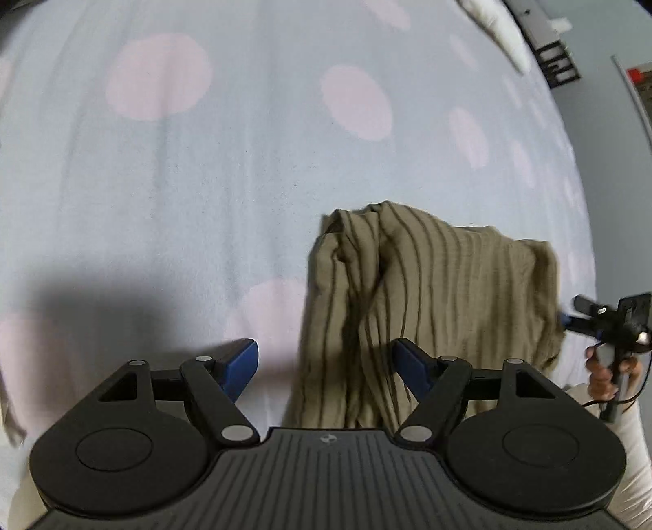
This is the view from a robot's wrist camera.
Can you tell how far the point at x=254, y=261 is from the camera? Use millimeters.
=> 153 millimeters
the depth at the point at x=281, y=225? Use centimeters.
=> 16.3 centimeters
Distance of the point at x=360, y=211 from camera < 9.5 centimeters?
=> no
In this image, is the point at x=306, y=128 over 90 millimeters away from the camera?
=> yes
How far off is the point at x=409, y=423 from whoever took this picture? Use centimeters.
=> 6.4 centimeters
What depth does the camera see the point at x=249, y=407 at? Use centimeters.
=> 14.5 centimeters
